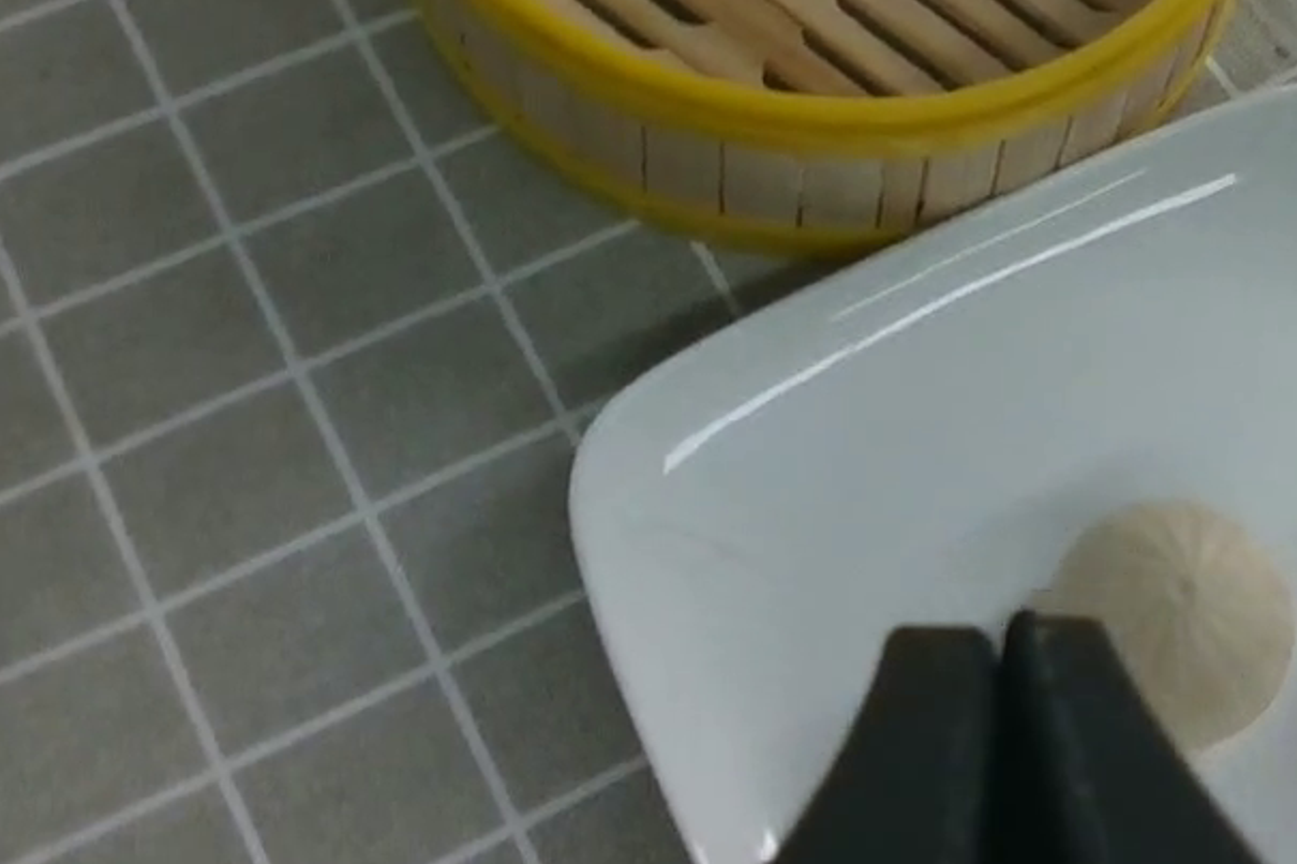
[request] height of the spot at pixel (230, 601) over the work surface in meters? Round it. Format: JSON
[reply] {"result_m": 0.00}
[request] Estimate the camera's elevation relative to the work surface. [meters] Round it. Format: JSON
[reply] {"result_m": 0.43}
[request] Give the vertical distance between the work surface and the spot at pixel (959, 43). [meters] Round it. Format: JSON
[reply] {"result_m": 0.03}
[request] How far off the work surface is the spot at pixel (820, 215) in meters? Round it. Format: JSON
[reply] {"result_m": 0.02}
